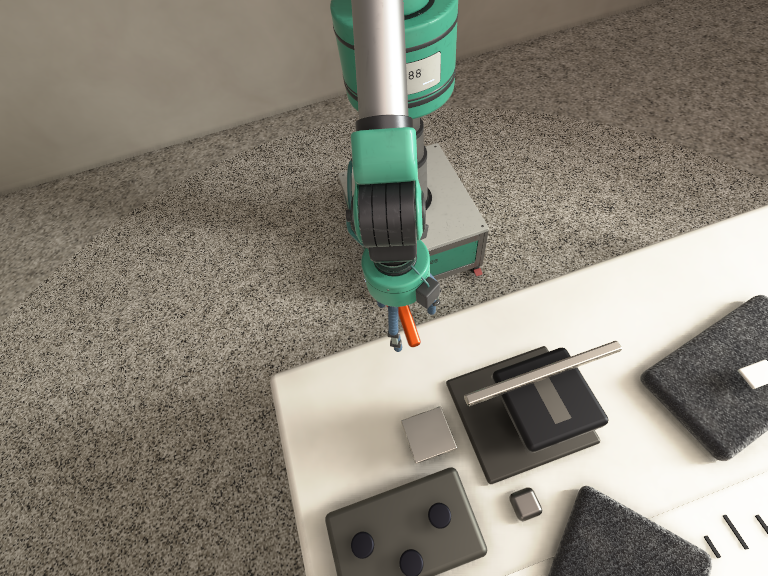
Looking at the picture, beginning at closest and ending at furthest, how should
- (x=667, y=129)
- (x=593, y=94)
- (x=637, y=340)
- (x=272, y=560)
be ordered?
(x=637, y=340) → (x=272, y=560) → (x=667, y=129) → (x=593, y=94)

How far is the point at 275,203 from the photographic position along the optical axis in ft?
7.476

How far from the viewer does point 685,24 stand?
272.3 cm

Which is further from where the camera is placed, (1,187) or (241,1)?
(1,187)

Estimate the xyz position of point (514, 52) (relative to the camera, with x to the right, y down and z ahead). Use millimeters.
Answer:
(854, -1541, 2756)

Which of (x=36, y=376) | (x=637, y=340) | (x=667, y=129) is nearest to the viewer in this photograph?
(x=637, y=340)

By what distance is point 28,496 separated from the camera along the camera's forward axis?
161.9 centimetres

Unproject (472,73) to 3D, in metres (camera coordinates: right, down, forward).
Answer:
(0.565, -1.369, 2.687)

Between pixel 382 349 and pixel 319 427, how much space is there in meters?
0.221

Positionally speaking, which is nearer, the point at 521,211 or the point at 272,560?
the point at 272,560

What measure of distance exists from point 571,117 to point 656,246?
163.6cm

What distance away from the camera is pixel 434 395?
91.6cm

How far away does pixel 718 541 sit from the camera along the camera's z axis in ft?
2.401

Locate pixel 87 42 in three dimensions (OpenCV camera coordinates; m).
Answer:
(-1.451, -1.201, 2.061)

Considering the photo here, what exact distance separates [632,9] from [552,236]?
2.079 meters

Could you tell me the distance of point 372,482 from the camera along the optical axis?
0.840 m

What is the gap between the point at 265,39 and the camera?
2.301 m

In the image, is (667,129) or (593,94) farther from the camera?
(593,94)

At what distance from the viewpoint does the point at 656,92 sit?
2422mm

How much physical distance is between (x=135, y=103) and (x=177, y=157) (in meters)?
0.342

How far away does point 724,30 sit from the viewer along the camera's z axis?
2.650 meters

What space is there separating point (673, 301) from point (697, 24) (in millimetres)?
2798

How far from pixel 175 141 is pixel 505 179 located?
6.563 ft
